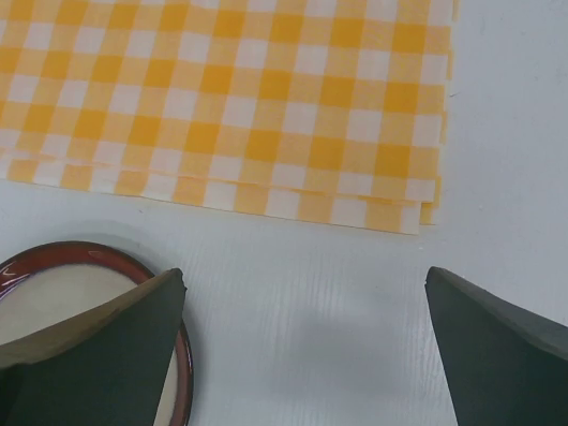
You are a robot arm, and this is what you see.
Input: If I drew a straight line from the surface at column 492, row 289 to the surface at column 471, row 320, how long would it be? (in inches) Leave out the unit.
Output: 7.9
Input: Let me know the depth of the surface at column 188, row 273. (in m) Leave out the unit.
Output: 0.321
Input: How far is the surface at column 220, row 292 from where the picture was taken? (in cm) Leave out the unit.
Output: 31.3
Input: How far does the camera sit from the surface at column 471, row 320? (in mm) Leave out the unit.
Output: 108
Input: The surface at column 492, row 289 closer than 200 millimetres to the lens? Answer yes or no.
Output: no
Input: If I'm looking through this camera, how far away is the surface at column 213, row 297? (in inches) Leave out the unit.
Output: 12.3
